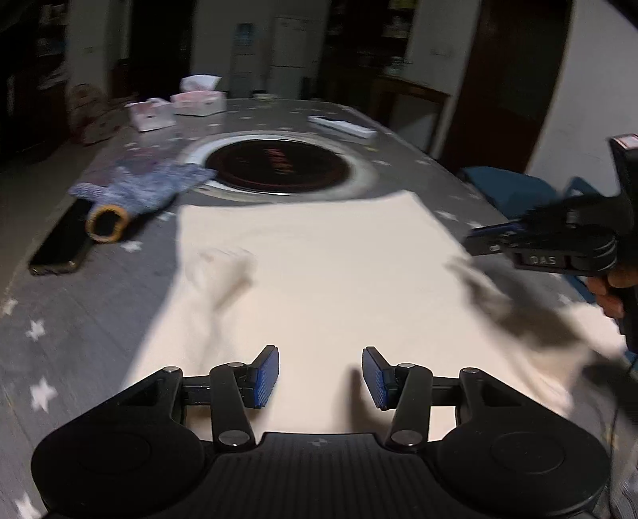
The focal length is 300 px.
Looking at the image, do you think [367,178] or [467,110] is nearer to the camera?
[367,178]

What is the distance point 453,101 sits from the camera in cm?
196.9

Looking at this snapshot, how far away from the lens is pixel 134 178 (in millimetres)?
300

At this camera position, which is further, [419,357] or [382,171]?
[382,171]

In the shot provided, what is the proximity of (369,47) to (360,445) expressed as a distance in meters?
4.050

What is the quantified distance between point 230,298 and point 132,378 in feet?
0.301

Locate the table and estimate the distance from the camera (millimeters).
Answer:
(71,319), 175 millimeters

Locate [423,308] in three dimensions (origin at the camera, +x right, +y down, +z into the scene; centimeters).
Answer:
(8.4, 2.2, 23.4)

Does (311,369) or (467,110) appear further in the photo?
(467,110)

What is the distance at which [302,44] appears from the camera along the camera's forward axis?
327.2cm

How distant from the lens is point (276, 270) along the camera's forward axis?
0.786 ft

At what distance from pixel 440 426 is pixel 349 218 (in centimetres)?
22.4

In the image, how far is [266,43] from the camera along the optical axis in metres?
3.318

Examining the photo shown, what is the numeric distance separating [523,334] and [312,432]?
21.8 cm

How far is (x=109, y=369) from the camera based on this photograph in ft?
0.513

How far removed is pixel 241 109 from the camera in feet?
2.243

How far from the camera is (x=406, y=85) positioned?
6.007ft

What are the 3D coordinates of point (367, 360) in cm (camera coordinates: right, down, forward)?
(2.1, 3.6, 13.1)
